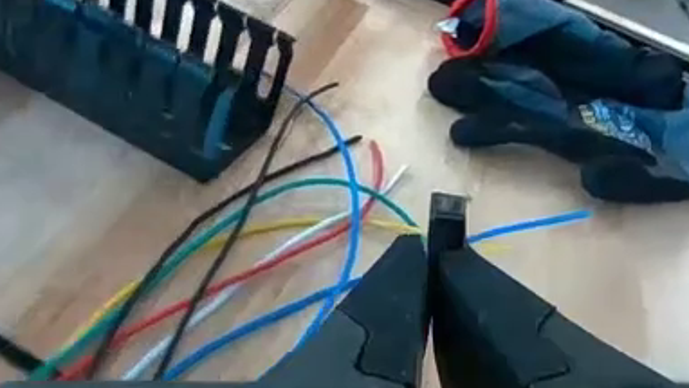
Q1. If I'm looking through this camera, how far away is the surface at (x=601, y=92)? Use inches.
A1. 14.0 in

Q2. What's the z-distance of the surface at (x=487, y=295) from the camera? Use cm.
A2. 8.0 cm

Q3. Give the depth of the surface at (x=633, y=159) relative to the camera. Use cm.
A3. 30.5 cm

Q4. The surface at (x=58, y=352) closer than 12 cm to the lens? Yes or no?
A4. no

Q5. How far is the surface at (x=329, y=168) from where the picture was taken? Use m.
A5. 0.259 m

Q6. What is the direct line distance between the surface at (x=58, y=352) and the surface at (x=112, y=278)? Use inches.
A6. 1.1 in

